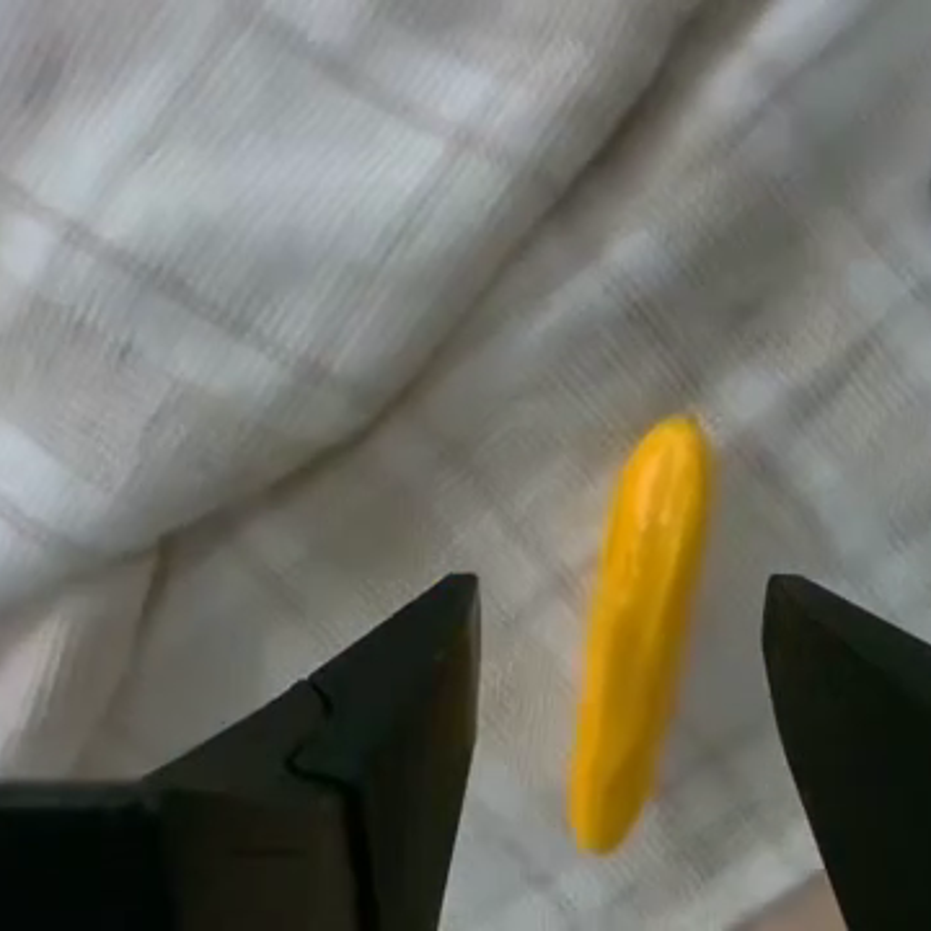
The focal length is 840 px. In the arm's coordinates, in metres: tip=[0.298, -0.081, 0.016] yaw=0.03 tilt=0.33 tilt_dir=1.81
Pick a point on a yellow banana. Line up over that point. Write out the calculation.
Yellow banana: pixel (663, 500)
Where the gripper would land: (637, 602)
Offset right in the image ~ 0.003 m
Offset up in the image ~ 0.015 m
Image right, in the arm's axes = (cos(yaw), sin(yaw)) = (cos(0.03), sin(0.03)) = (1.000, 0.030)
Image up, in the arm's axes = (-sin(yaw), cos(yaw)) = (-0.030, 1.000)
Move = offset right * image right + offset up * image up = 0.003 * (1.000, 0.030) + 0.015 * (-0.030, 1.000) = (0.003, 0.015) m
Goal = tip + move = (0.298, -0.081) + (0.003, 0.015) = (0.301, -0.066) m
Length of the move = sqrt(0.003**2 + 0.015**2) = 0.015 m
Already lined up (within 0.02 m)? 0.015 < 0.02, so yes
